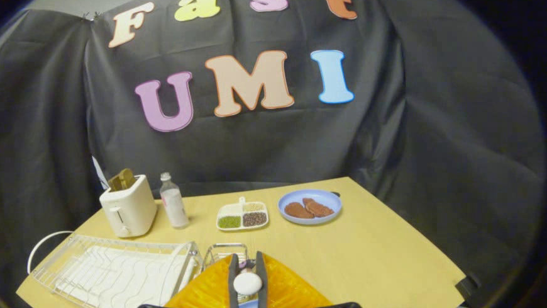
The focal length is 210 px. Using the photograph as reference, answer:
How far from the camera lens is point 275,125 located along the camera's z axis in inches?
36.31

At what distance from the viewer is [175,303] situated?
6.4 centimetres

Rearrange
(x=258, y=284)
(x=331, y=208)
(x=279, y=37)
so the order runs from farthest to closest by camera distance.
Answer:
(x=279, y=37) → (x=331, y=208) → (x=258, y=284)

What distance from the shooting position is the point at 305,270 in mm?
373

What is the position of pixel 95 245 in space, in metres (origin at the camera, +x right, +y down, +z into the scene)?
(-0.547, 0.309, 0.393)

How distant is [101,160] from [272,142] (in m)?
0.955

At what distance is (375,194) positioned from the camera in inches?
37.36

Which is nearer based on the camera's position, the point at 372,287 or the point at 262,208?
the point at 372,287

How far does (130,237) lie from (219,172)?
54.3 cm

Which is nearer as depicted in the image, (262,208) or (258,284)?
(258,284)

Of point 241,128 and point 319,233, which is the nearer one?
point 319,233

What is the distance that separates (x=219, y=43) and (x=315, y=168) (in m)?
0.820

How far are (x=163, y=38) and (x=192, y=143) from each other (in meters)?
0.669

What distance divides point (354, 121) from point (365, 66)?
0.342 metres

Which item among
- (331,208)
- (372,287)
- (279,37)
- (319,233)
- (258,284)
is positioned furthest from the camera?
(279,37)

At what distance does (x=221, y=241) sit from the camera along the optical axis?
1.642ft

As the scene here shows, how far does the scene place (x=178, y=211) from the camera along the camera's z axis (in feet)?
1.824

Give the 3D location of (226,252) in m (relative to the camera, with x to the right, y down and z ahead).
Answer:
(-0.111, 0.273, 0.436)

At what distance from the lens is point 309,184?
0.843 metres

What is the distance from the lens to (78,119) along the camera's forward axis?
72.2 centimetres

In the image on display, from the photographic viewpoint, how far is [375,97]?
35.22 inches

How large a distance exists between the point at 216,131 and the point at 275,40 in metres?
0.579

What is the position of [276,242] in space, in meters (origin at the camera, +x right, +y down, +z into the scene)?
(0.014, 0.258, 0.483)
